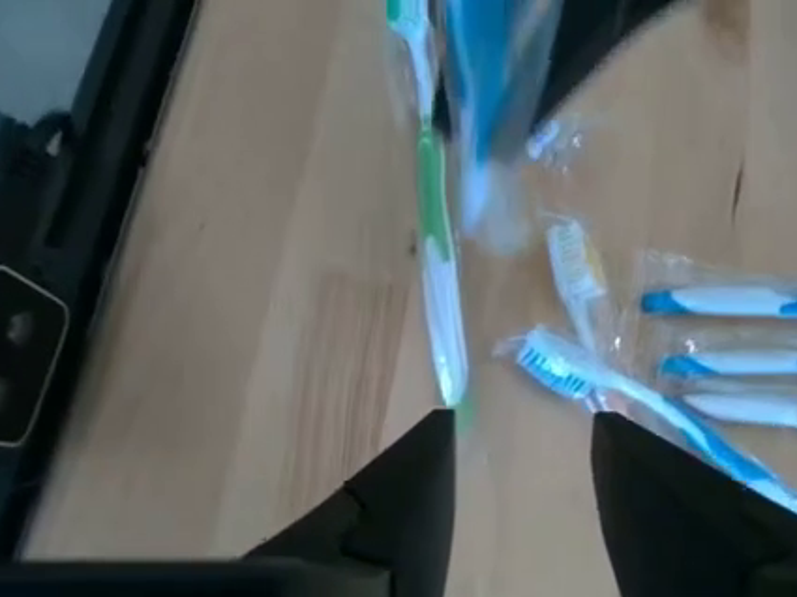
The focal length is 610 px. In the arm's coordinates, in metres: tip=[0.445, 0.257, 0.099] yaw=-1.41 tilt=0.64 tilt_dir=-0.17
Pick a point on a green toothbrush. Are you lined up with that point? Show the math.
Green toothbrush: pixel (436, 263)
Going straight down, the gripper lands at: (430, 460)
Offset right in the image ≈ -0.001 m
Offset up in the image ≈ 0.070 m
Image right, in the arm's axes = (cos(yaw), sin(yaw)) = (cos(-1.41), sin(-1.41)) = (0.160, -0.987)
Image up, in the arm's axes = (-sin(yaw), cos(yaw)) = (0.987, 0.160)
Move = offset right * image right + offset up * image up = -0.001 * (0.160, -0.987) + 0.070 * (0.987, 0.160) = (0.069, 0.012) m
Target = tip + move = (0.445, 0.257) + (0.069, 0.012) = (0.514, 0.269) m
Length of the move = sqrt(0.069^2 + 0.012^2) = 0.070 m
Lined up (within 0.02 m)? 0.070 >= 0.02, so no
